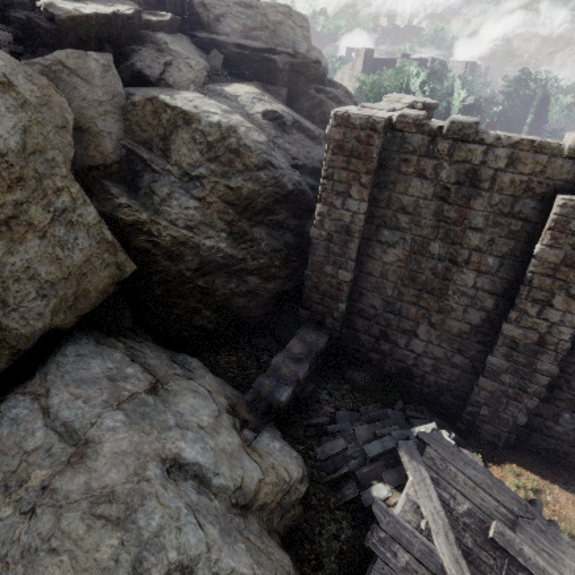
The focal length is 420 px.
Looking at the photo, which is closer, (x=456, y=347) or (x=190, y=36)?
(x=456, y=347)

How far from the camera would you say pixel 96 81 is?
35.5 ft

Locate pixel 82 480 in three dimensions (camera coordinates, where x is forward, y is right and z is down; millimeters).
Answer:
(6674, -3252, 3030)

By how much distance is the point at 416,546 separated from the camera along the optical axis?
772 centimetres

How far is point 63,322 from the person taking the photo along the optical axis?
30.4ft

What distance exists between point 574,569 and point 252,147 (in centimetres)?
1147

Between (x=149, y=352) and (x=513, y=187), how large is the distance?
9256 millimetres

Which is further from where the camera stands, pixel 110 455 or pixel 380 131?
pixel 380 131

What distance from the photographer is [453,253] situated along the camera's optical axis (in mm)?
10403

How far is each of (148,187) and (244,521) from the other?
8322mm

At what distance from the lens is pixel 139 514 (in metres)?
6.24

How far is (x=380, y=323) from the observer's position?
478 inches

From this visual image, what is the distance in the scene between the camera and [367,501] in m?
9.05

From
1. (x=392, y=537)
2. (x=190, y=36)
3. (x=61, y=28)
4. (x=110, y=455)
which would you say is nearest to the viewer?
(x=110, y=455)

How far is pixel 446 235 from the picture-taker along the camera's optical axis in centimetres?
1029

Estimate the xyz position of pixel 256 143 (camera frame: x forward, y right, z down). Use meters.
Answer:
(11.67, -0.90, -4.11)

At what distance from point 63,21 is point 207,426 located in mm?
11075

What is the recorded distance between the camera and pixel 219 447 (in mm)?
8098

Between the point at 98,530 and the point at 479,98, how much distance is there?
171 ft

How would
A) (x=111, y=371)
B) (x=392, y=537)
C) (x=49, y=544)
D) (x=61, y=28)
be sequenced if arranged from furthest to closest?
1. (x=61, y=28)
2. (x=111, y=371)
3. (x=392, y=537)
4. (x=49, y=544)

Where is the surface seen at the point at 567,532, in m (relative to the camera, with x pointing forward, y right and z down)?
(9.57, 5.84, 5.09)

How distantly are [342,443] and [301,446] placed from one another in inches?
38.1

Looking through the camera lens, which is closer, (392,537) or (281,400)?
(392,537)
